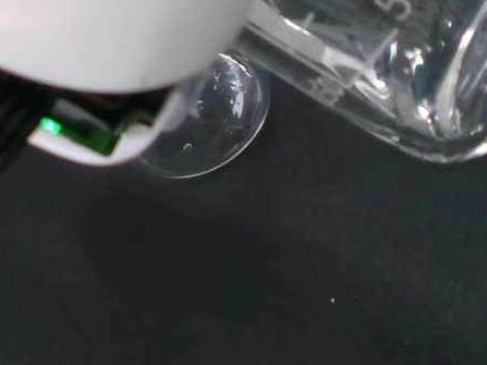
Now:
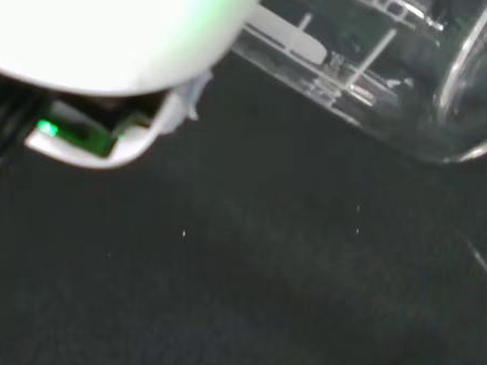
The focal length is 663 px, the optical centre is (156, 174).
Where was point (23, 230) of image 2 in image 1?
[157, 316]
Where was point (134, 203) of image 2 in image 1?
[272, 275]
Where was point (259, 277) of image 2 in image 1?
[436, 351]
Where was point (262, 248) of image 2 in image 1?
[434, 315]
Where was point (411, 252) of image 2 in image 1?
out of view
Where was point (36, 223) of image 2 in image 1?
[170, 308]
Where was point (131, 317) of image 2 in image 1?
out of view
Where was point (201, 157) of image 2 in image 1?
[343, 216]
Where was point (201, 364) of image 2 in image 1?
out of view
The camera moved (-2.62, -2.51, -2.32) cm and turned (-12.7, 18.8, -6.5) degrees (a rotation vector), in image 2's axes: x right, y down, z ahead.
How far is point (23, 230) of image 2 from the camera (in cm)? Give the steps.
Same point in image 1: (157, 316)
Lens distortion: small
With the camera's turn undone = (157, 316) rotated by (12.7, -18.8, 6.5) degrees = (-75, 156)
Disparity in x = -75 − 23 = -98 px
Pixels from centre = -75 − 156 = -231 px
Depth = (focal length × move right − pixels from centre × move ahead) ÷ disparity = (663 × (-2.62) − (-231) × (-2.32)) ÷ (-98) = (-1737.06 − 535.92) ÷ (-98) = -2272.98 ÷ (-98) = 23.2 cm
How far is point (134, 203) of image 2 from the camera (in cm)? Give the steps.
Same point in image 1: (272, 275)
Lens distortion: small
With the camera's turn undone = (272, 275) rotated by (12.7, -18.8, 6.5) degrees = (48, 126)
Disparity in x = 48 − 134 = -86 px
Pixels from centre = 48 − 156 = -108 px
Depth = (focal length × move right − pixels from centre × move ahead) ÷ disparity = (663 × (-2.62) − (-108) × (-2.32)) ÷ (-86) = (-1737.06 − 250.56) ÷ (-86) = -1987.62 ÷ (-86) = 23.1 cm
